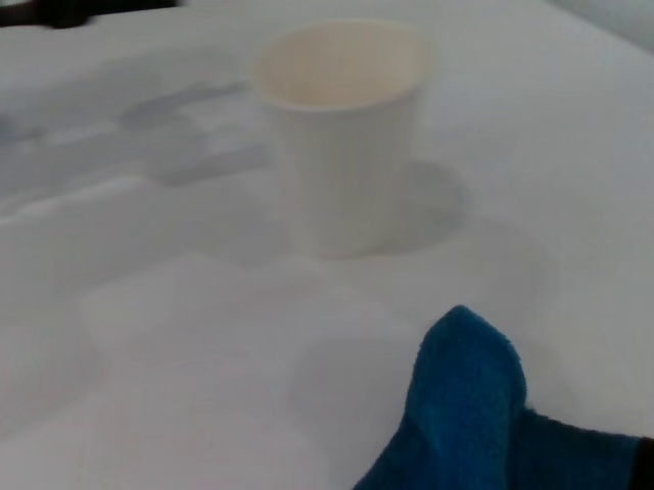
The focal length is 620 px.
* **the surface at (25, 215) to the cup at (342, 134) dist:** 191 millimetres
* **worktop position in the image:** (154, 357)
